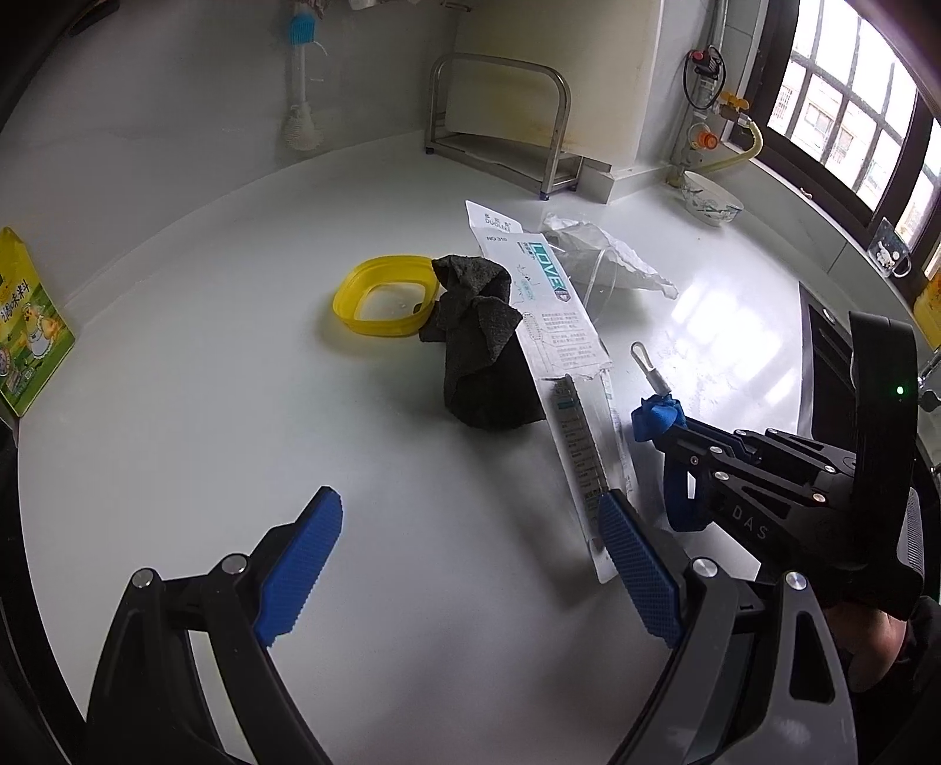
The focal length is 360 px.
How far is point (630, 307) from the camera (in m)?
0.287
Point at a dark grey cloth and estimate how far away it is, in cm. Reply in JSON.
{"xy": [480, 348], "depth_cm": 17.9}
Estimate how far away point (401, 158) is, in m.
0.435
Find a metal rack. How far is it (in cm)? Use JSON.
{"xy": [500, 136], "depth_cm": 37.4}
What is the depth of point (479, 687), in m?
0.126
